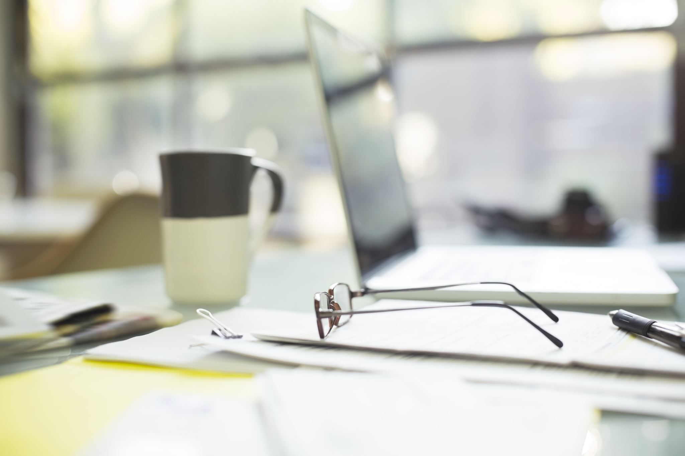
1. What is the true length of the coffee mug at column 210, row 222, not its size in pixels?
Maybe 11.2 cm.
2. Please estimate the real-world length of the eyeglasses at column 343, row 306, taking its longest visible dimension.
I make the eyeglasses at column 343, row 306 about 14.2 cm.
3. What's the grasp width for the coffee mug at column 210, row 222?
About 7.7 cm, judging by the image.
